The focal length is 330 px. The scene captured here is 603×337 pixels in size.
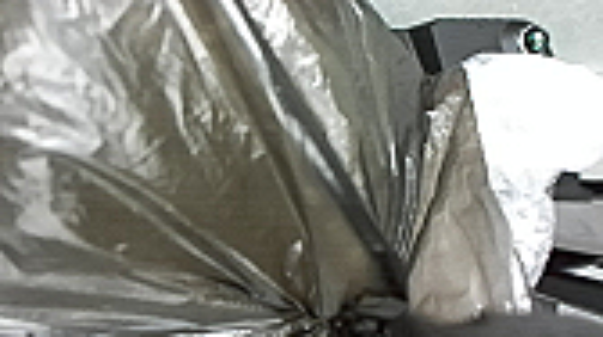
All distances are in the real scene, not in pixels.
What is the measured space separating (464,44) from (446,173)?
48.9cm

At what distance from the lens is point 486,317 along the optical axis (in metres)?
0.09

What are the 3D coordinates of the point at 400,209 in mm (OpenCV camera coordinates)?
(40, 17, 132)

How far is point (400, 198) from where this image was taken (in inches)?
5.25

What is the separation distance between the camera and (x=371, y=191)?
0.13 metres

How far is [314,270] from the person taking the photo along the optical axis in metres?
0.13

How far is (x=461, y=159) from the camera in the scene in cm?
14.3

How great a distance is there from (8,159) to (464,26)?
618 mm

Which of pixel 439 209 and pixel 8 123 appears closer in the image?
pixel 8 123

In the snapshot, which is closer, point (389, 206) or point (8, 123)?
point (8, 123)

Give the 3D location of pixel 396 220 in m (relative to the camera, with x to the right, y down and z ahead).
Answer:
(0.038, 0.021, 0.131)

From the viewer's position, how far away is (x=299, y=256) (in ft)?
0.42

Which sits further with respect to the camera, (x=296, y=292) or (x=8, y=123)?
(x=296, y=292)

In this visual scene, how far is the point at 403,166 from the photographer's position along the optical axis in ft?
0.45

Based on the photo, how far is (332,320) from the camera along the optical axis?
0.13 m

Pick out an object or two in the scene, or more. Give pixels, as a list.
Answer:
- trash bag [206,181]

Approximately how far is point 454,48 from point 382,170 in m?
0.49

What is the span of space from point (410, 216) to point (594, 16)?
132.5cm
